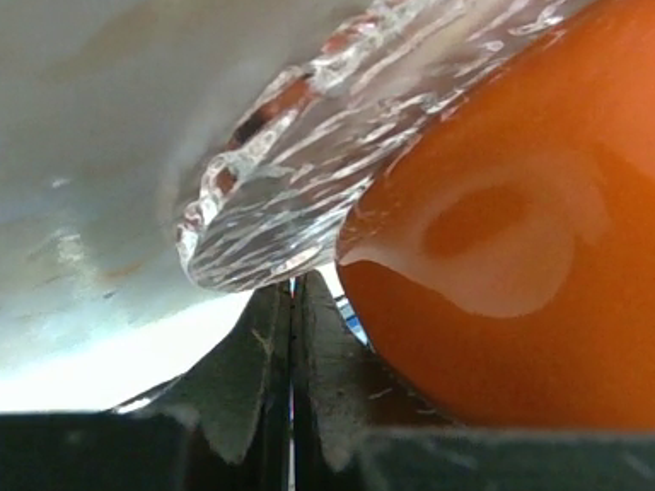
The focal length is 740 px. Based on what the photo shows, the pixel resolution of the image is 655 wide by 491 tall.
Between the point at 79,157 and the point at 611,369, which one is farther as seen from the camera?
the point at 611,369

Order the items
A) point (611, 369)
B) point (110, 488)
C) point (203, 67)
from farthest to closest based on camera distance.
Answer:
1. point (611, 369)
2. point (203, 67)
3. point (110, 488)

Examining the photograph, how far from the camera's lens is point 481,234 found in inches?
3.50

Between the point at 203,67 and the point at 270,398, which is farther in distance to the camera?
the point at 270,398

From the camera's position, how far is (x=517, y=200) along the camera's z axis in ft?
0.282

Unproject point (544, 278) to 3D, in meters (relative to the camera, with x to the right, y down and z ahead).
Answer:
(0.024, 0.004, 0.084)

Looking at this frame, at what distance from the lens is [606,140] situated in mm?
81

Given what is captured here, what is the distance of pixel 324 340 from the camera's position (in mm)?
103

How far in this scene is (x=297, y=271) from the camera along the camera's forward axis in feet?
0.421

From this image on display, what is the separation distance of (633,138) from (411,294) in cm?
3.3

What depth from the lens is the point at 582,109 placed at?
0.083m

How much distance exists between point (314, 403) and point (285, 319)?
0.033m

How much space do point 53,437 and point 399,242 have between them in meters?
0.069

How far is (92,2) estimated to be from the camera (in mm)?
42

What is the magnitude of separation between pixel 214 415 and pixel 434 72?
4.4cm

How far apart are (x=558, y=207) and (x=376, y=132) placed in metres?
0.023

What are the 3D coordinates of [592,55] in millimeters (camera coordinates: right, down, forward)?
(30, -22, 84)

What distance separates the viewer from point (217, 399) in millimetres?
82

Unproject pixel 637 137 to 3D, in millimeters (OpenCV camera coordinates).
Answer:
(33, -12, 80)

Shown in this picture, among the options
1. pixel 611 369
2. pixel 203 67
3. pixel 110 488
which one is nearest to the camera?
pixel 110 488

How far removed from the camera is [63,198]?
6.5cm

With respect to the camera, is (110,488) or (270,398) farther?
(270,398)
